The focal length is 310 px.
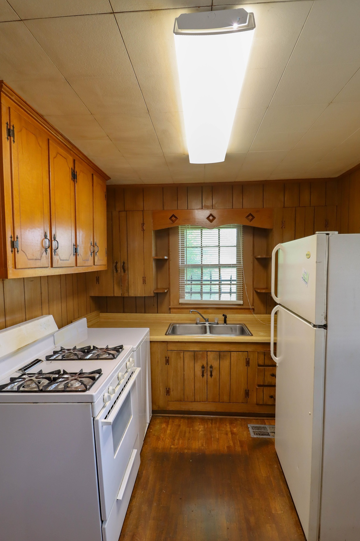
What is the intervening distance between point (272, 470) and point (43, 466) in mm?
1689

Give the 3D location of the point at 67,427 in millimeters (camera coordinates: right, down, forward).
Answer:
(-545, 758, 1454)

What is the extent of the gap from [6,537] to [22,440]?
554mm

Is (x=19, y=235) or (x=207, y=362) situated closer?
(x=19, y=235)

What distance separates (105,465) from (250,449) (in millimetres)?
1517

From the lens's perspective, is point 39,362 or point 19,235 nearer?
point 19,235

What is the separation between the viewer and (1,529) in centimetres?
151

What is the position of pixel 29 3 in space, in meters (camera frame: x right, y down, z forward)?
(-0.50, -0.87, 1.05)

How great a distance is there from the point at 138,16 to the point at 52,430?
1.76 metres

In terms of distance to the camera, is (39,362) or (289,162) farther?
(289,162)

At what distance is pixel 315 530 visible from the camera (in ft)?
5.27

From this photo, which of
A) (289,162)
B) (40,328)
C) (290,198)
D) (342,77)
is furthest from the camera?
(290,198)

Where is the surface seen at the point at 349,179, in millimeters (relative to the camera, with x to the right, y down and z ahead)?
(1695, -905, 3107)

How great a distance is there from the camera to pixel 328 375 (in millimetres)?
1567

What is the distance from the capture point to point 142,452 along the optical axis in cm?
249

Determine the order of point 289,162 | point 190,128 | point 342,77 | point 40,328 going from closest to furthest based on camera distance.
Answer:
point 342,77 → point 190,128 → point 40,328 → point 289,162

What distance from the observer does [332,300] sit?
1551 millimetres

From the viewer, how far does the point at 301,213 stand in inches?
135

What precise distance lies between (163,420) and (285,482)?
50.4 inches

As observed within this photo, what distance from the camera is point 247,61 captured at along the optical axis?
1.33m

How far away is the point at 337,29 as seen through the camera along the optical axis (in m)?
1.17

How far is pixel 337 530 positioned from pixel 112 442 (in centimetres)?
130

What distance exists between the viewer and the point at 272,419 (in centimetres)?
303
